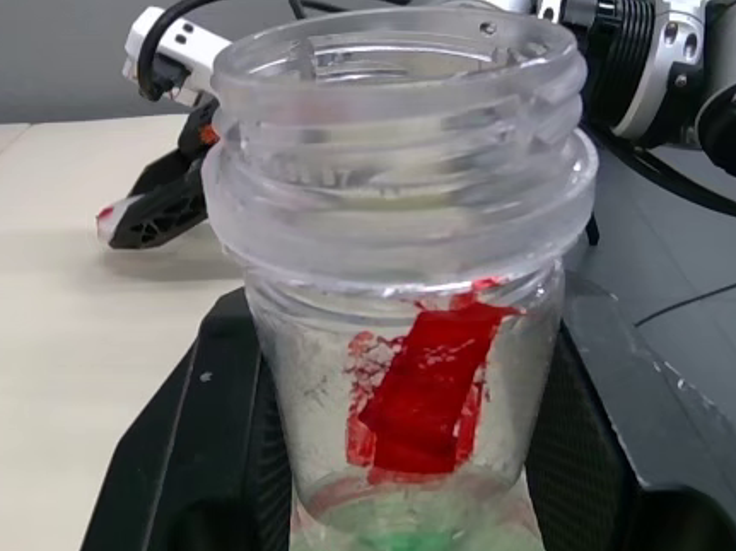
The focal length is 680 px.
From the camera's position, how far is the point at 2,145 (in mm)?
578

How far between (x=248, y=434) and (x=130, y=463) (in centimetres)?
1.1

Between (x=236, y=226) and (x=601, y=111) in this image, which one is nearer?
(x=236, y=226)

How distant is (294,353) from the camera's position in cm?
6.8

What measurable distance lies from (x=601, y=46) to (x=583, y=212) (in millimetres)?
261

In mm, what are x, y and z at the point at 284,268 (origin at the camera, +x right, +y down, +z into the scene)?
(-8, -1, 62)

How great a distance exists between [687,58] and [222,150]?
278 mm

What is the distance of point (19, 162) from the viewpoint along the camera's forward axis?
0.54 meters

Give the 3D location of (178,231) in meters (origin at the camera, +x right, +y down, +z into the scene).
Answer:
(-0.107, -0.025, 0.380)

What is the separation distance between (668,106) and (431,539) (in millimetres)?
269

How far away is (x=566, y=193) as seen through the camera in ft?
0.21

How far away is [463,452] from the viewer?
7.1 centimetres

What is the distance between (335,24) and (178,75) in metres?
0.27

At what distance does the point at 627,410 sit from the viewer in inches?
2.49

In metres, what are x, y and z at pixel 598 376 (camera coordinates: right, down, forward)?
(0.022, 0.009, 0.067)

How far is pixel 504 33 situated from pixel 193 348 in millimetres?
47

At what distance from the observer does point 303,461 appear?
7.5 centimetres

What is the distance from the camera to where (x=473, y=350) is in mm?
64

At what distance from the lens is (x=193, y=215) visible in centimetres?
37.1

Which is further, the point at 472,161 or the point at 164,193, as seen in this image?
the point at 164,193

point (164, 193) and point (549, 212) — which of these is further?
point (164, 193)
